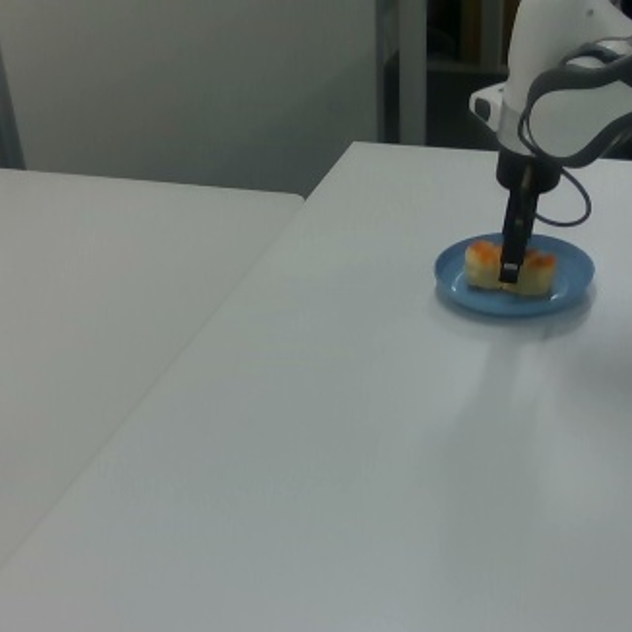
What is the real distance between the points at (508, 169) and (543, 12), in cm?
19.0
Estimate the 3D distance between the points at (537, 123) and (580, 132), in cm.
4.6
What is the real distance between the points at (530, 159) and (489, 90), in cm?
9.4
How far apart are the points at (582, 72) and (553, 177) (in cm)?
21.4
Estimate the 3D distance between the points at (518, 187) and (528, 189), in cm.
1.1
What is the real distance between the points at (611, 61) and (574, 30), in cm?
6.7
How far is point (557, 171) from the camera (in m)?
1.351
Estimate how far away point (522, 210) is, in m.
1.373
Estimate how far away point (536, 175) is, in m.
1.342
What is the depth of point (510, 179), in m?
1.356
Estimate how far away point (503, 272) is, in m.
1.438
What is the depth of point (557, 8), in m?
1.199
